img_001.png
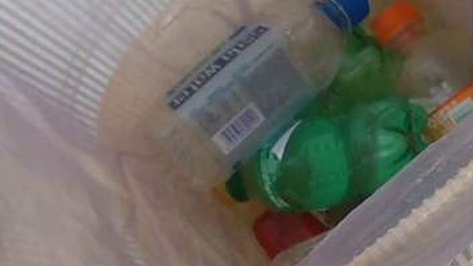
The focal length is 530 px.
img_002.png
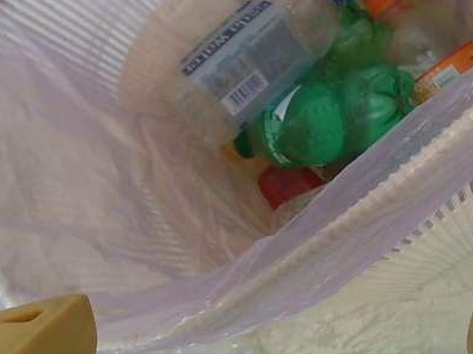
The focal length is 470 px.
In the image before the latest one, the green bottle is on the right.
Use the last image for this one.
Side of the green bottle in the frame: right.
